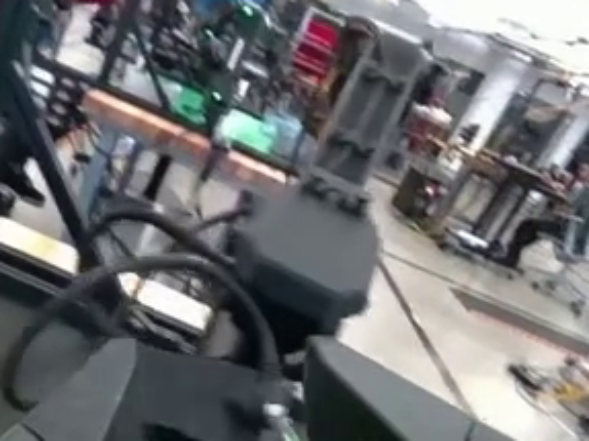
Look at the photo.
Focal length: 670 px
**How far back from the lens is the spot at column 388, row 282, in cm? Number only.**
462.5

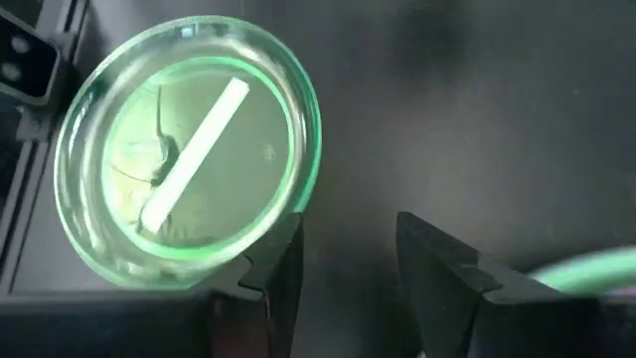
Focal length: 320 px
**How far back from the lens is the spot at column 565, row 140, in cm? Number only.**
15.6

